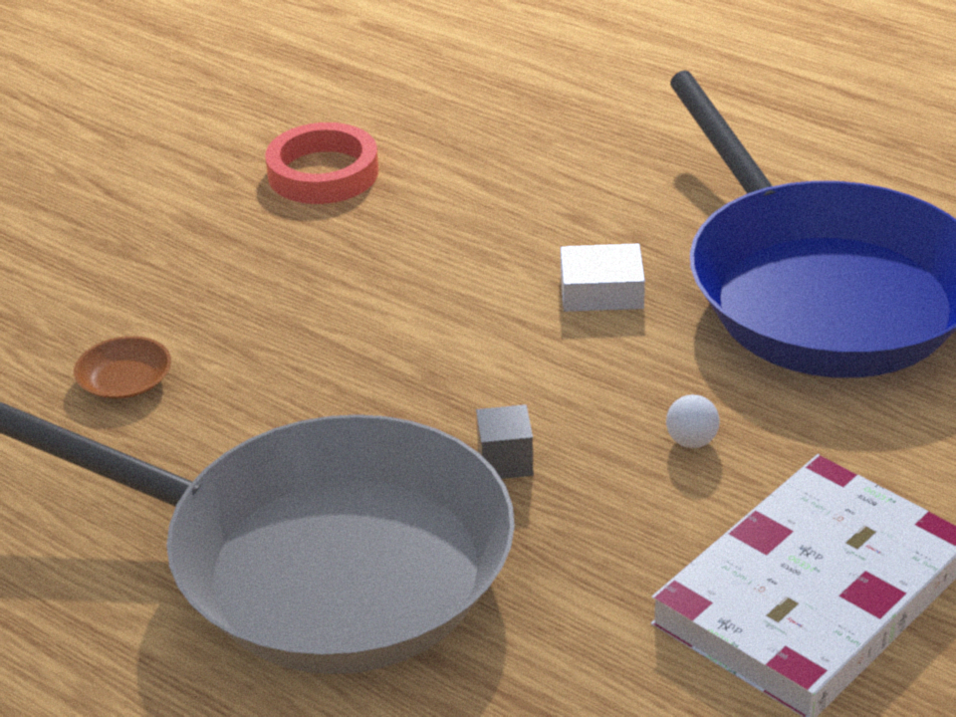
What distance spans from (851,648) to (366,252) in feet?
2.00

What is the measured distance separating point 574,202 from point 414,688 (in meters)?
0.59

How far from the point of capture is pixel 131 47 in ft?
6.42

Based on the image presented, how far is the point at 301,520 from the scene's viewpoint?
54.29 inches

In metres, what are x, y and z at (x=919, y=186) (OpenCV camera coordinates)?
(0.396, -0.154, 1.703)

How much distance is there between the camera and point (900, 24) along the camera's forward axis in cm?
194.0

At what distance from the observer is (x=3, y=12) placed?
2.03 metres

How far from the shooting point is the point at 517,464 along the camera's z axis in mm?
1406

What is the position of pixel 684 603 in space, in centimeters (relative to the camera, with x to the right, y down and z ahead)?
(13.8, 16.4, 126.9)

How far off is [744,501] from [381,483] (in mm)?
267

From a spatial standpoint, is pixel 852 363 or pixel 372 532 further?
pixel 852 363

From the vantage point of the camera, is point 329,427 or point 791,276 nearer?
point 329,427

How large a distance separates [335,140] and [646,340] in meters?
0.41

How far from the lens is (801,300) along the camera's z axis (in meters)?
1.57

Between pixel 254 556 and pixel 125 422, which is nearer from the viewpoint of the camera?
pixel 254 556

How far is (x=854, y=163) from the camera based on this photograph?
68.36 inches

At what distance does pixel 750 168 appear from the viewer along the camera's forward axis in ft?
5.39
